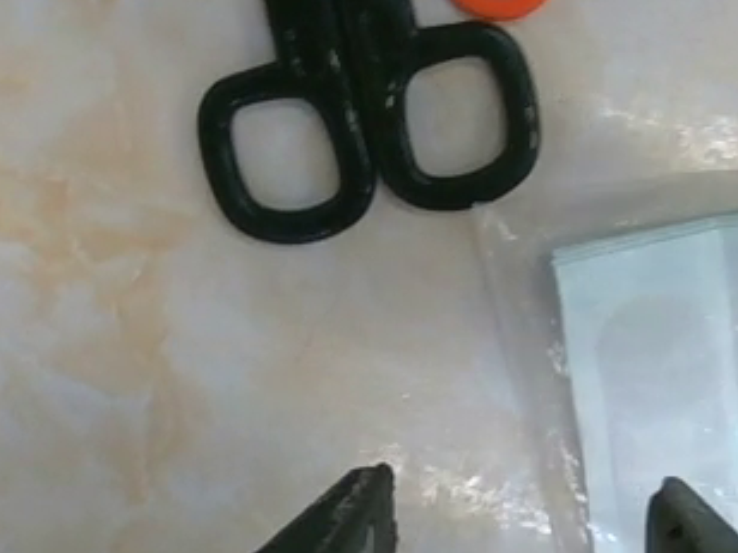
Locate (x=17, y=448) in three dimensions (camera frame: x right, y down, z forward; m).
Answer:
(-0.071, 0.036, 0.221)

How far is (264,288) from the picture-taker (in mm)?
207

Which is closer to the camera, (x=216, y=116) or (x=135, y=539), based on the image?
(x=216, y=116)

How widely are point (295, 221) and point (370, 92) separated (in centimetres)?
2.8

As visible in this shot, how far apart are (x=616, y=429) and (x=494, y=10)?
0.084 metres

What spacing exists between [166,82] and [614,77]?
8.3cm

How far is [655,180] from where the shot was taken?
0.632 ft

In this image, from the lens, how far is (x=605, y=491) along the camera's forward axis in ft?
0.675

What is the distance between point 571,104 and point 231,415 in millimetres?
91

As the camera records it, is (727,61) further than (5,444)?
No

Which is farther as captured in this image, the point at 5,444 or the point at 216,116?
the point at 5,444

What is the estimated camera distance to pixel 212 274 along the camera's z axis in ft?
0.682

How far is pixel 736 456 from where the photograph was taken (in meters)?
0.200

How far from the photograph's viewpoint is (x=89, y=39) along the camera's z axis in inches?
7.96

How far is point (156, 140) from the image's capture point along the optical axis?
0.670 ft

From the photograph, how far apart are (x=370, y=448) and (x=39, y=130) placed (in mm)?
87

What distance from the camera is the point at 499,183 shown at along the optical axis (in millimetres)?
194

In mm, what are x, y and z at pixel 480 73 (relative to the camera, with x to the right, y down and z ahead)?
(21, -37, 193)

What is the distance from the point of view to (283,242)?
0.202 meters

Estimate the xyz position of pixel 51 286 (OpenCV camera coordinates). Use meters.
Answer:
(-0.061, 0.002, 0.213)

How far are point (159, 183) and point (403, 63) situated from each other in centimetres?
5.2
